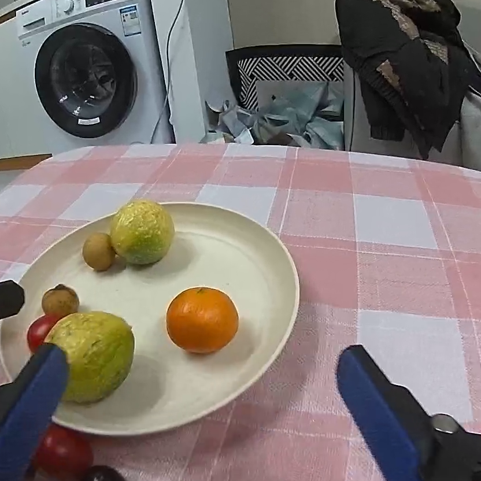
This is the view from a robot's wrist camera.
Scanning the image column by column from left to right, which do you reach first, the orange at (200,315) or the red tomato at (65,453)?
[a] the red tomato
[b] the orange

a

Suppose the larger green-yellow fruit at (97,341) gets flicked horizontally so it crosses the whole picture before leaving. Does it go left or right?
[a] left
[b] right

b

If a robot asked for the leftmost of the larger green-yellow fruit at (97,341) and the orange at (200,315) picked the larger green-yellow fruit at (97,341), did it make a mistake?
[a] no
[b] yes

a

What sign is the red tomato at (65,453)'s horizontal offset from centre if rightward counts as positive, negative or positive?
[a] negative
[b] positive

a

